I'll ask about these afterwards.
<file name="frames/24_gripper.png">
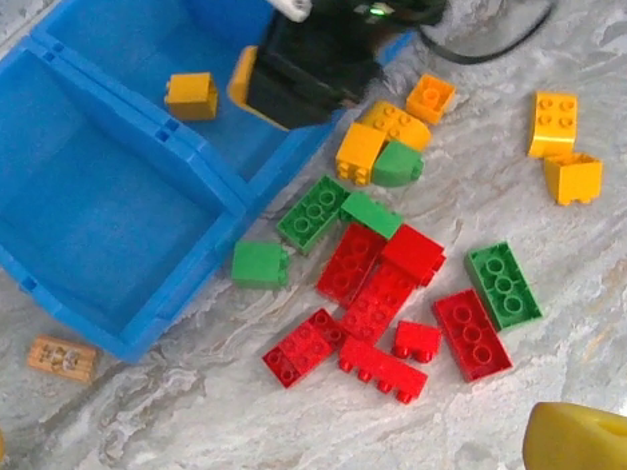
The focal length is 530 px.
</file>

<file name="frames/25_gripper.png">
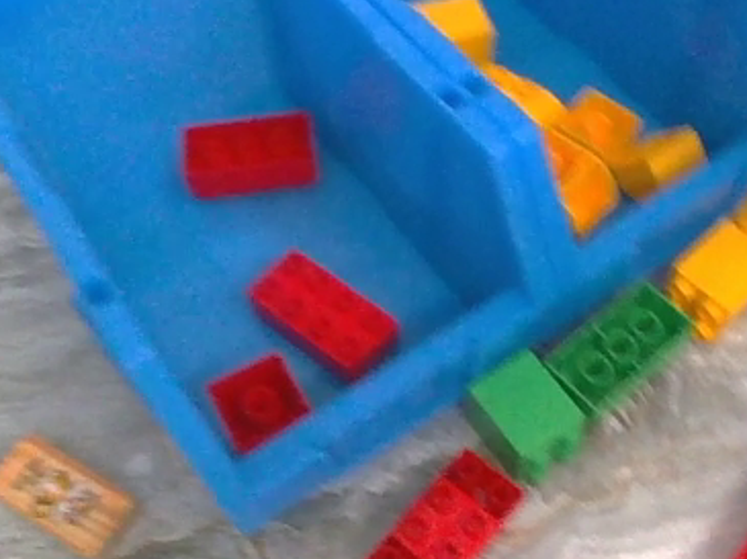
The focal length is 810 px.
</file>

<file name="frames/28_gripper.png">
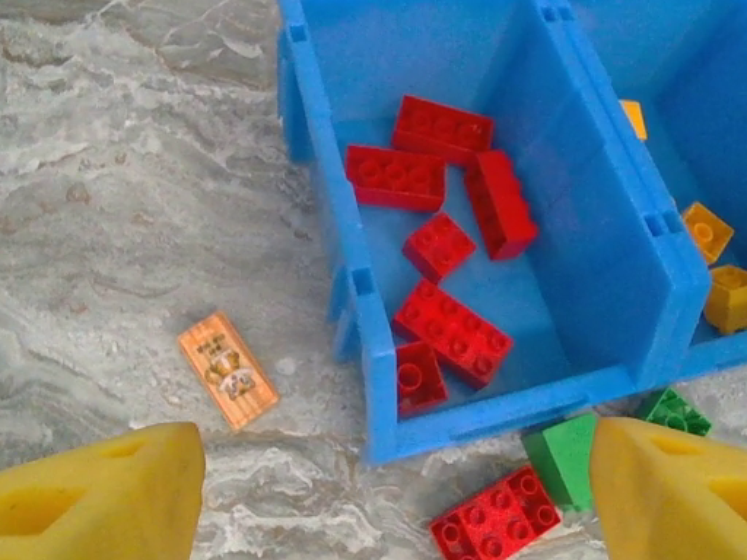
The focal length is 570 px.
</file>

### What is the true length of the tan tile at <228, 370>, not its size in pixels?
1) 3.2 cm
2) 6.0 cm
2) 6.0 cm

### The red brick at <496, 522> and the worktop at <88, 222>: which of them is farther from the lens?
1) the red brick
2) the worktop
2) the worktop

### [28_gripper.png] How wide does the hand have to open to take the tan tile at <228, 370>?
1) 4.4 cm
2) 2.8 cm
2) 2.8 cm

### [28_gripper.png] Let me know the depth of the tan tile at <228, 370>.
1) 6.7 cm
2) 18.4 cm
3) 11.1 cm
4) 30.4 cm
4) 30.4 cm

